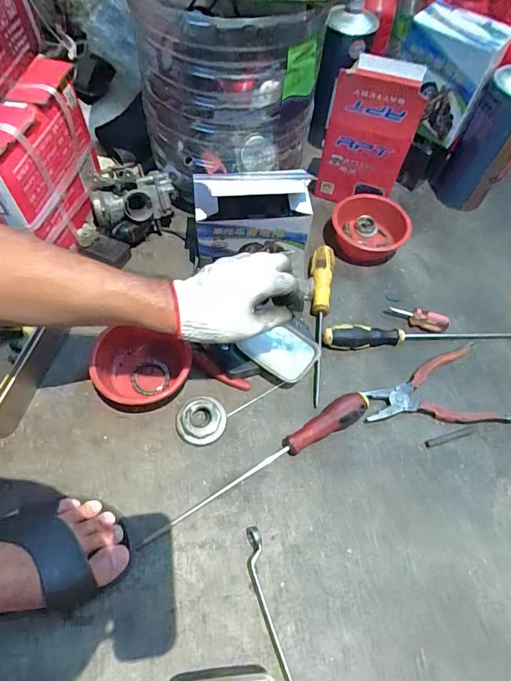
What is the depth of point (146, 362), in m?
0.498
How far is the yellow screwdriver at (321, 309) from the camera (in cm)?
57.3
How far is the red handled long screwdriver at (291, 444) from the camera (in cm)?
46.8
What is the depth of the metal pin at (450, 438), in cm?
51.0
